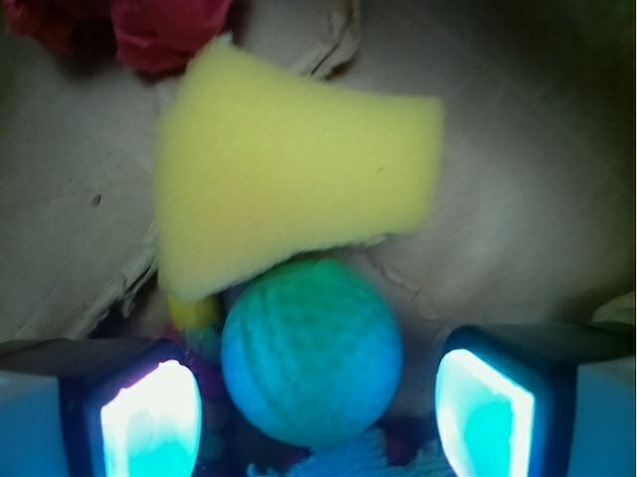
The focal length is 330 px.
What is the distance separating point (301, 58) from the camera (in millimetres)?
83

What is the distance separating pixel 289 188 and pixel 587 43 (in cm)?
8.7

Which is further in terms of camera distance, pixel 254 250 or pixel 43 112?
pixel 43 112

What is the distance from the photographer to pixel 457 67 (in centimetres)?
8.6

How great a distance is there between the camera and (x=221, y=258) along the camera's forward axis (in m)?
0.06

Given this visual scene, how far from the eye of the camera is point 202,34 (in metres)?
0.07

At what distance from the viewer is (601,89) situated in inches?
3.07

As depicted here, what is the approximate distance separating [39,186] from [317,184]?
3.14 inches

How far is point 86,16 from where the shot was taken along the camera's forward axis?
67 mm

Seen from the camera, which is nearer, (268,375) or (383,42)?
(268,375)

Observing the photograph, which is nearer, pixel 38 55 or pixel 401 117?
pixel 401 117

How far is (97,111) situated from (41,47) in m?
0.03

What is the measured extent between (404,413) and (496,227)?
6.1 centimetres

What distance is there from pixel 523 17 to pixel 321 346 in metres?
0.10

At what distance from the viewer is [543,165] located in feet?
0.29

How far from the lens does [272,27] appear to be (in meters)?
0.08

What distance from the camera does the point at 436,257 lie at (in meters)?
0.09

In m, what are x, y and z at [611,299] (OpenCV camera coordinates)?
(0.093, 0.017, 0.090)

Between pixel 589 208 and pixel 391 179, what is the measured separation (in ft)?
0.23

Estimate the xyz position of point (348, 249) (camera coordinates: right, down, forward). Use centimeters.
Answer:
(1.3, 0.2, 9.2)

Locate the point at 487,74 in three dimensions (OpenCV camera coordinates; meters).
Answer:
(0.050, -0.046, 0.086)
